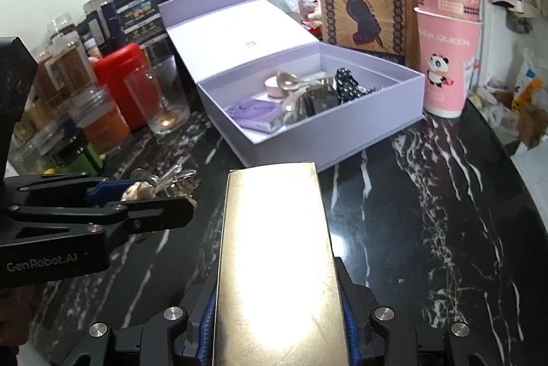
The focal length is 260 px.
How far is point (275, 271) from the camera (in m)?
0.093
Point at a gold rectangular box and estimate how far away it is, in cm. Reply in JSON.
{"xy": [278, 311], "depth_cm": 8.2}
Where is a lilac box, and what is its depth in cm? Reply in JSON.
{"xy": [233, 40], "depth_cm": 39.6}
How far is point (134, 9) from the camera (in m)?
0.386
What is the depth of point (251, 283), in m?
0.091
